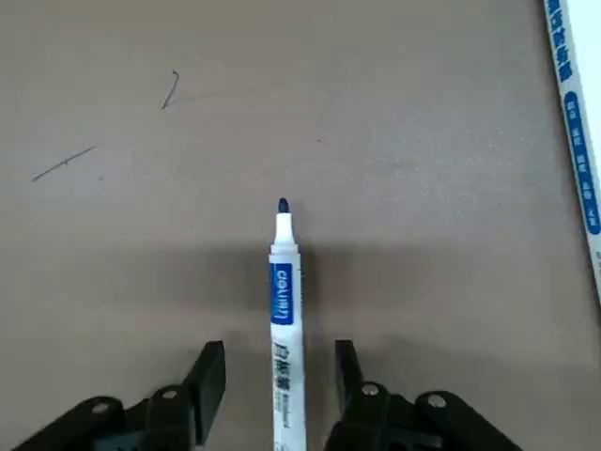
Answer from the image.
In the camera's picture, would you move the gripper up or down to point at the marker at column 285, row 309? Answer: Up
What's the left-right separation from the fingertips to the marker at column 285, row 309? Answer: 0.2 cm to the right
